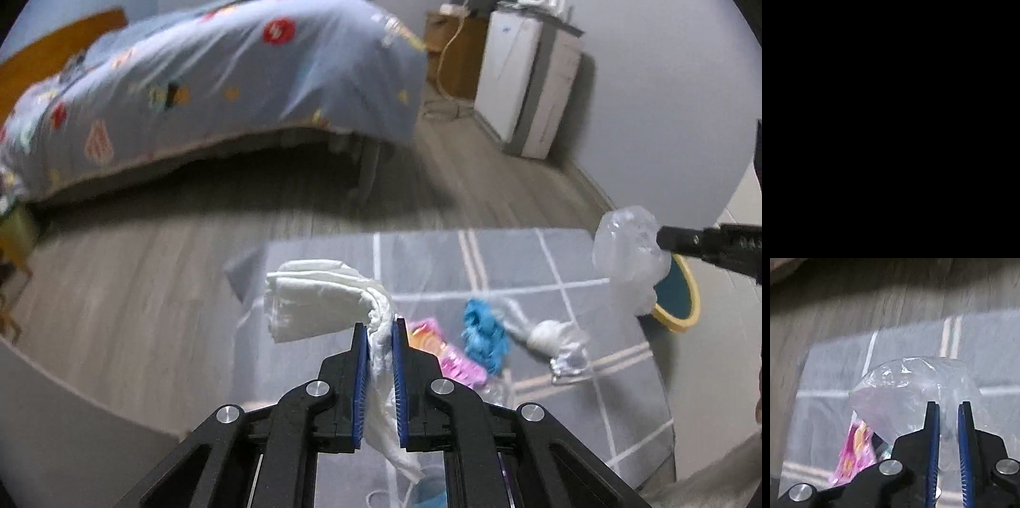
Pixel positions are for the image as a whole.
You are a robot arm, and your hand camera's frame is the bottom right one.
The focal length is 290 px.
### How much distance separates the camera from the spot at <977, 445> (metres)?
0.090 m

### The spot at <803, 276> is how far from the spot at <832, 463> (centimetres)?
100.1 cm

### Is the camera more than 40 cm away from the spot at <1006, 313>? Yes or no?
no

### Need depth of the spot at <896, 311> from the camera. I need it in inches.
30.2 in

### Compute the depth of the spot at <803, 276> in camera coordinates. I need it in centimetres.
114.9 cm

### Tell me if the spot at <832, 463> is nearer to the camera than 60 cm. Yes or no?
yes

